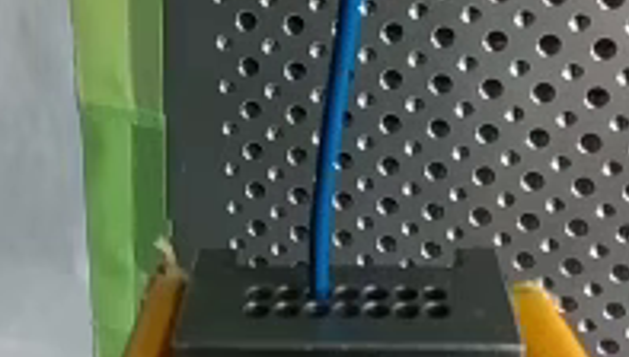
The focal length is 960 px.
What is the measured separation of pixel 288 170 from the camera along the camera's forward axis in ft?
1.379

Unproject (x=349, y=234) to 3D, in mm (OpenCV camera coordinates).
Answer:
(16, 25, 437)

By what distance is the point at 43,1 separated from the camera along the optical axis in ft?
1.342

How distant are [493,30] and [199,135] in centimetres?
13.7

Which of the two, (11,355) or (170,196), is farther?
(11,355)

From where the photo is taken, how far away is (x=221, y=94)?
0.410m

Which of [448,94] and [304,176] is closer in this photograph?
[448,94]

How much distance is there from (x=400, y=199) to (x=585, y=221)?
7.8 centimetres

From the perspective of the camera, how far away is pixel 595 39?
359mm

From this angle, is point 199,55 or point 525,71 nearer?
point 525,71

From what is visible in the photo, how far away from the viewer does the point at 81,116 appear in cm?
43.4

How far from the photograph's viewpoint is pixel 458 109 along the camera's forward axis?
389mm

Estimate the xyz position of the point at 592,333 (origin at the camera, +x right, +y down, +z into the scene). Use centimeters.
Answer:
(12.4, 6.9, 42.6)

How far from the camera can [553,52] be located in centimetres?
36.8

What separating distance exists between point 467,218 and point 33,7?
0.676ft

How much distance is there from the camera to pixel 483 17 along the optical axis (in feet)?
1.198

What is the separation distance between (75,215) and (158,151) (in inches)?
2.48
